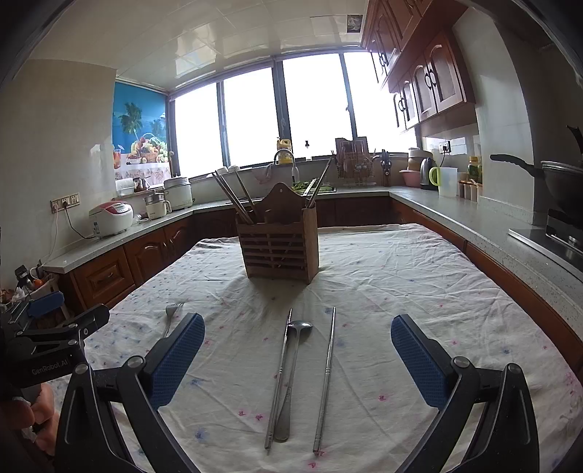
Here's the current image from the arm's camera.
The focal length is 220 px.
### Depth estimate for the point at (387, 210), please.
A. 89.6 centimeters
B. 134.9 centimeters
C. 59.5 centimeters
B.

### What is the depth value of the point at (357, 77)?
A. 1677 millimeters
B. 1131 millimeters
A.

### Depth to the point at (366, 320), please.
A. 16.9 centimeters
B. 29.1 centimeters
B.

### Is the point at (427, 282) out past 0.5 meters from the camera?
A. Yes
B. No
B.

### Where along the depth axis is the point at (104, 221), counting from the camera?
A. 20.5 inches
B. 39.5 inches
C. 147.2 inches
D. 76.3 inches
B.

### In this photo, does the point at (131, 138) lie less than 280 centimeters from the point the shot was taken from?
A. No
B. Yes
B.

